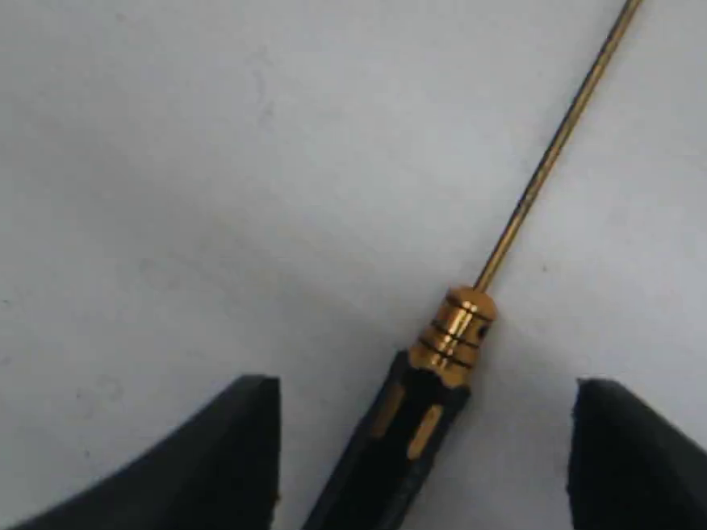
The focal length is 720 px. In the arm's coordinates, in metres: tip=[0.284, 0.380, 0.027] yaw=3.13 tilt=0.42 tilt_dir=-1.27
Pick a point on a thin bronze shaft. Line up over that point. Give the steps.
Thin bronze shaft: at (543, 170)
Spot straight below the gripper: (445, 400)
Offset right in the picture ≈ 0.020 m
Offset up in the picture ≈ 0.052 m
Picture right, in the arm's axes = (cos(yaw), sin(yaw)) = (cos(3.13), sin(3.13)) = (-1.000, 0.012)
Picture up, in the arm's axes = (-sin(yaw), cos(yaw)) = (-0.012, -1.000)
Move = offset right × picture right + offset up × picture up = 0.020 × (-1.000, 0.012) + 0.052 × (-0.012, -1.000) = (-0.021, -0.052) m
Target = tip + move = (0.284, 0.380) + (-0.021, -0.052) = (0.263, 0.328) m
Length of the move = √((-0.021)² + (-0.052)²) = 0.056 m
Lined up to begin with (within 0.02 m)? 0.056 ≥ 0.02, so no
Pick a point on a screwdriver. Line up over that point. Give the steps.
Screwdriver: at (385, 462)
Spot straight below the gripper: (445, 400)
Offset right in the picture ≈ -0.013 m
Offset up in the picture ≈ -0.013 m
Picture right, in the arm's axes = (cos(yaw), sin(yaw)) = (cos(3.13), sin(3.13)) = (-1.000, 0.012)
Picture up, in the arm's axes = (-sin(yaw), cos(yaw)) = (-0.012, -1.000)
Move = offset right × picture right + offset up × picture up = -0.013 × (-1.000, 0.012) + (-0.013) × (-0.012, -1.000) = (0.013, 0.013) m
Target = tip + move = (0.284, 0.380) + (0.013, 0.013) = (0.297, 0.393) m
Length of the move = √(0.013² + 0.013²) = 0.018 m
Lined up to begin with (within 0.02 m)? 0.018 < 0.02, so yes
